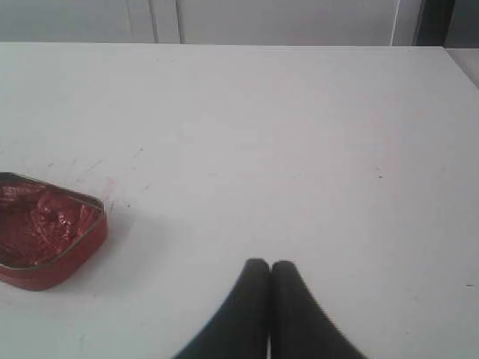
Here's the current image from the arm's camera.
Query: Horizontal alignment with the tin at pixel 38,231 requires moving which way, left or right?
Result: left
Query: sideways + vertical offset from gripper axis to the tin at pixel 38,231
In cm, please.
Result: 11.5 cm left / 3.1 cm down
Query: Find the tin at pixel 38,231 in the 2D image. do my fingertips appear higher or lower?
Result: lower
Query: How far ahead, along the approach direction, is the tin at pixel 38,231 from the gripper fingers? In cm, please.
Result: 9.6 cm
